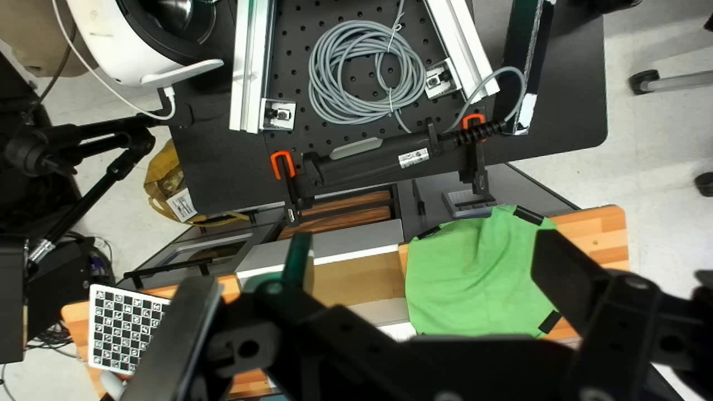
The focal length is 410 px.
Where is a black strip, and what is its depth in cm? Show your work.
Pixel: (523, 213)
Opposite edges: (515, 210), (542, 222)
Size in pixels = √((542 − 515)² + (222 − 210)²) = 30 px
Real size ≈ 5.1 cm
Distance = focal length × real size ÷ size in pixels = 410 × 5.1 ÷ 30 = 69.7 cm
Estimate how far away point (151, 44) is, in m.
0.535
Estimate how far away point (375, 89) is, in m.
0.685
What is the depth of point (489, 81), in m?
0.642
